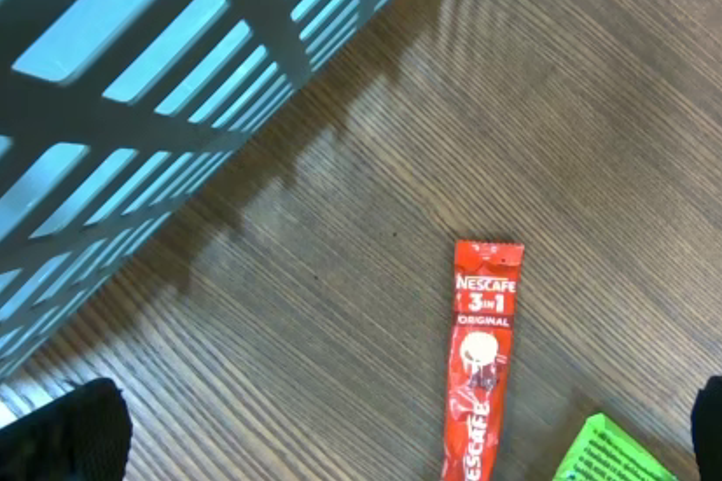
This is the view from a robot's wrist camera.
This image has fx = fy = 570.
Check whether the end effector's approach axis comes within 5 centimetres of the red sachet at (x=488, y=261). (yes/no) No.
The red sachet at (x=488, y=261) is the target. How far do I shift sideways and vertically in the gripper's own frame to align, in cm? You'd move 3.7 centimetres to the right and 7.7 centimetres down.
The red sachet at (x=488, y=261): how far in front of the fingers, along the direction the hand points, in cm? Something like 17.4 centimetres.
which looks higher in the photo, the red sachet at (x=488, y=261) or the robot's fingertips In the photo, the red sachet at (x=488, y=261) appears higher than the robot's fingertips.
